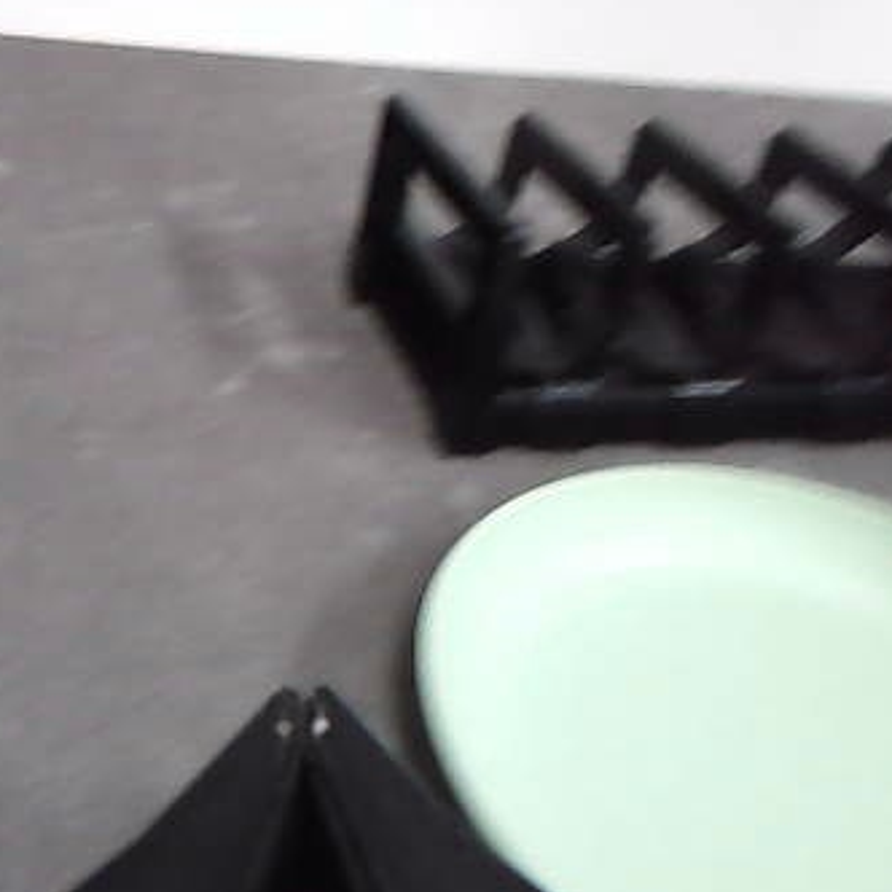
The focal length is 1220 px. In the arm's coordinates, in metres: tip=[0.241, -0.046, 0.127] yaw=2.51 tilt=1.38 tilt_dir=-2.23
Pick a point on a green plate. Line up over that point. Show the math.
Green plate: pixel (793, 726)
Going straight down, the gripper lands: below the image
Gap right in the image ≈ 0.142 m
Gap up in the image ≈ 0.142 m
Image right, in the arm's axes = (cos(yaw), sin(yaw)) = (cos(2.51), sin(2.51)) = (-0.807, 0.590)
Image up, in the arm's axes = (-sin(yaw), cos(yaw)) = (-0.590, -0.807)
Move = gap right · image right + gap up · image up = 0.142 · (-0.807, 0.590) + 0.142 · (-0.590, -0.807) = (-0.198, -0.031) m
New position = tip + move = (0.241, -0.046) + (-0.198, -0.031) = (0.043, -0.077) m
Length of the move = √((-0.198)² + (-0.031)²) = 0.200 m
Lined up to begin with (within 0.02 m)? 0.200 ≥ 0.02, so no
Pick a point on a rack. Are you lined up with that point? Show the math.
Rack: pixel (767, 294)
Going straight down, the gripper lands: below the image
Gap right in the image ≈ 0.193 m
Gap up in the image ≈ 0.357 m
Image right, in the arm's axes = (cos(yaw), sin(yaw)) = (cos(2.51), sin(2.51)) = (-0.807, 0.590)
Image up, in the arm's axes = (-sin(yaw), cos(yaw)) = (-0.590, -0.807)
Move = gap right · image right + gap up · image up = 0.193 · (-0.807, 0.590) + 0.357 · (-0.590, -0.807) = (-0.366, -0.174) m
New position = tip + move = (0.241, -0.046) + (-0.366, -0.174) = (-0.125, -0.220) m
Length of the move = √((-0.366)² + (-0.174)²) = 0.405 m
Lined up (within 0.02 m)? 0.405 ≥ 0.02, so no
